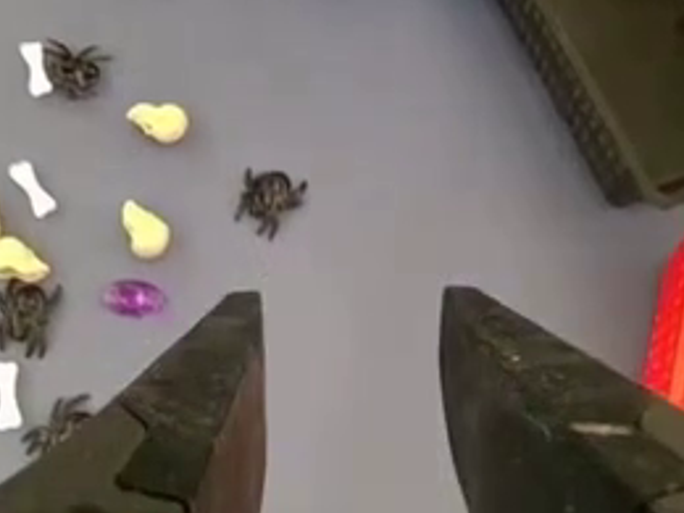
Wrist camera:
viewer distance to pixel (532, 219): 0.359 m.
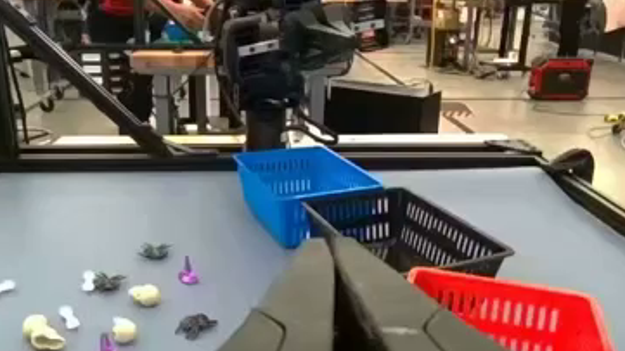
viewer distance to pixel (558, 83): 4.179 m.
